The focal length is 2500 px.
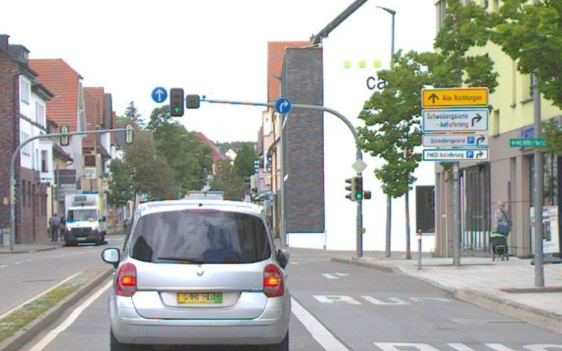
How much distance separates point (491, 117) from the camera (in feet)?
196

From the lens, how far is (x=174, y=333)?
21945 mm

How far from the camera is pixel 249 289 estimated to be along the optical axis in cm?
2201

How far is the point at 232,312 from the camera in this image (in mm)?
21958

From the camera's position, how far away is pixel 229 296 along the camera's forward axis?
21.9 m
